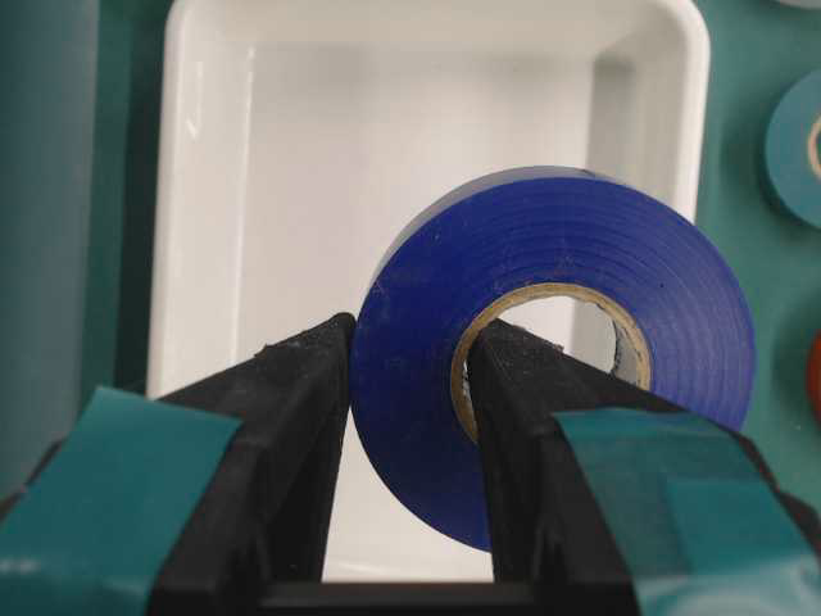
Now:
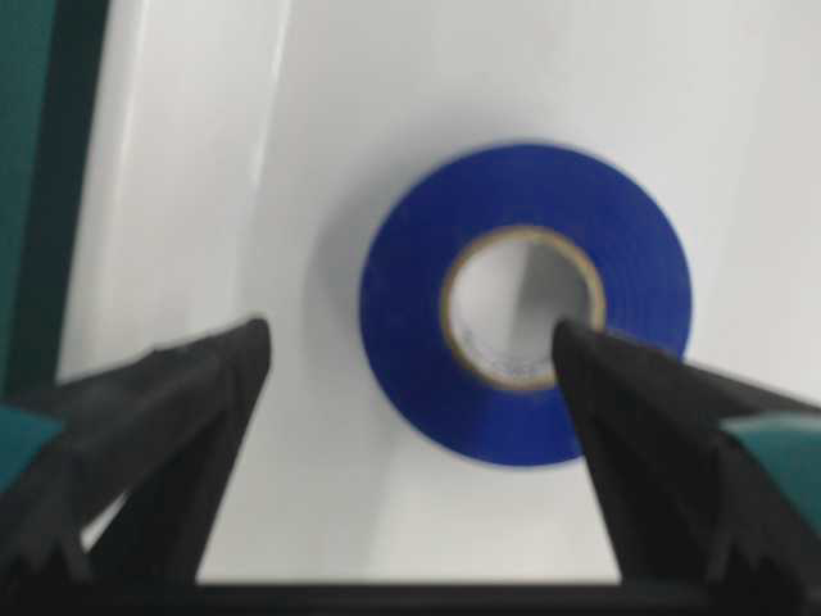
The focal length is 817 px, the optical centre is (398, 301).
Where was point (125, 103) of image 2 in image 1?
[166, 272]
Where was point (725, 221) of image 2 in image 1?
hidden
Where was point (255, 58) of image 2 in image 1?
[227, 236]
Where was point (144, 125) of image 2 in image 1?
[175, 280]
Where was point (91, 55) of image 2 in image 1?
[143, 244]
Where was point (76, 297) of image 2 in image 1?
[151, 365]
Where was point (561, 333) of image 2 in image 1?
on the gripper
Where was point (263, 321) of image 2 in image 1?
moved
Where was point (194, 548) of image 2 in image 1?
on the gripper
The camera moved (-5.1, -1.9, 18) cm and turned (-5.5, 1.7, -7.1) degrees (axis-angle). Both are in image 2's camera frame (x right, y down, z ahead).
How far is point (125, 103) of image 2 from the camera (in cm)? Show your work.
Same point in image 1: (166, 272)
Lens distortion: small
With the camera's turn undone = (166, 272) rotated by (5.5, -1.7, 7.1) degrees = (148, 162)
Disparity in y = 162 − 103 = 59 px
Pixels from centre = 162 − 301 = -139 px
Depth = (focal length × move down − pixels from centre × move ahead) / disparity = (817 × (-1.9) − (-139) × 18) / 59 = (-1552.3 − (-2502)) / 59 = 949.7 / 59 = 16.1 cm
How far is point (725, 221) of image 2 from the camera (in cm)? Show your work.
Same point in image 1: hidden, so can't triangulate
Estimated depth ≈ 19.6 cm
